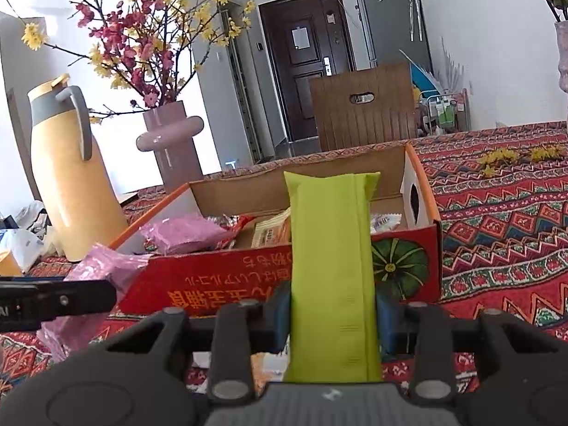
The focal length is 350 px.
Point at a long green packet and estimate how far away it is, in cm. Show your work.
Pixel: (332, 267)
Endpoints: (291, 277), (373, 277)
Size in pixels = 373 - 291 = 82 px
Physical size ≈ 3.2 cm
Depth = focal length × physical size / size in pixels = 350 × 3.2 / 82 = 13.7 cm
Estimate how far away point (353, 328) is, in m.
0.117
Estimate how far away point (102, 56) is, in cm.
43.8
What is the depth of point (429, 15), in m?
2.412
